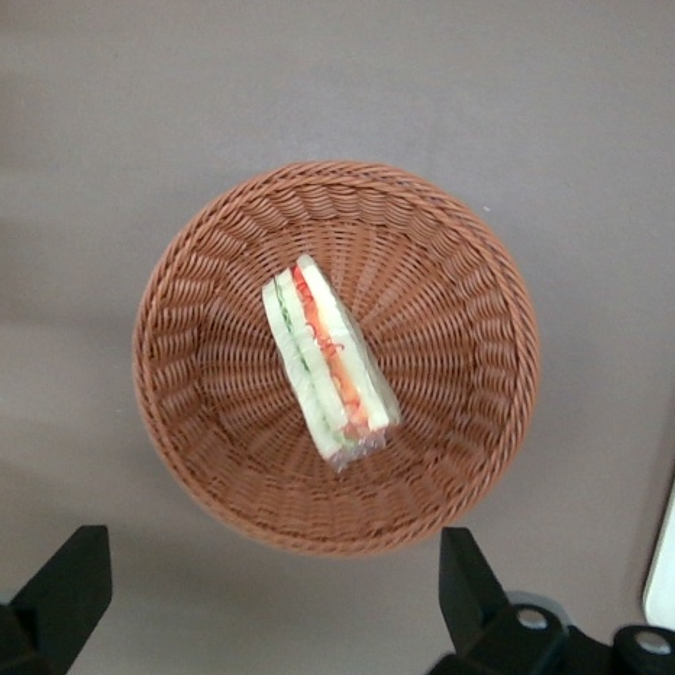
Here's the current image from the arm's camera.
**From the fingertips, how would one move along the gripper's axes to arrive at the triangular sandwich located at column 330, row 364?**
right 19 mm, up 14 mm, forward 198 mm

